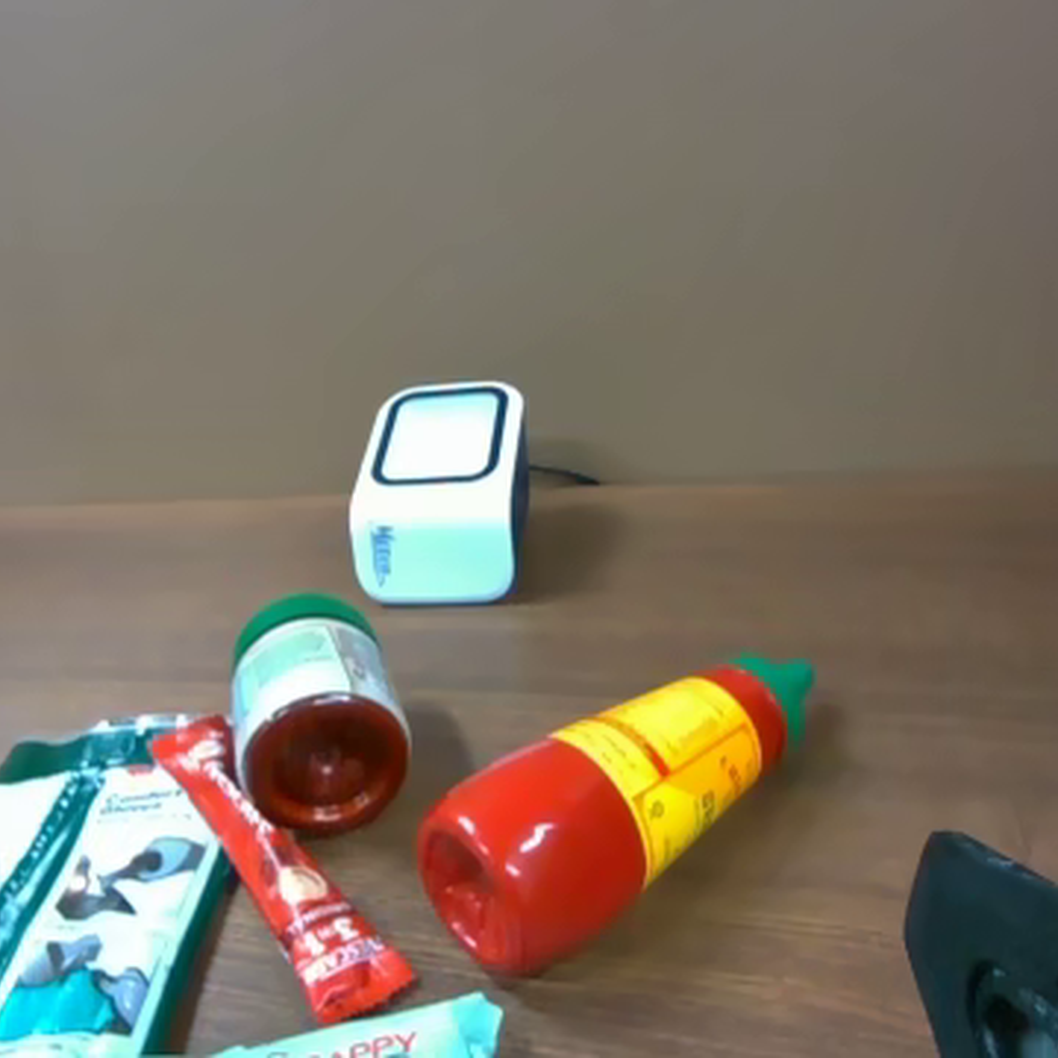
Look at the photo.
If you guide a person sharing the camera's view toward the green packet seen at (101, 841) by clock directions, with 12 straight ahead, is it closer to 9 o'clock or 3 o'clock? 9 o'clock
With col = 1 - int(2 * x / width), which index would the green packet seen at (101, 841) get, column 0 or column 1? column 1
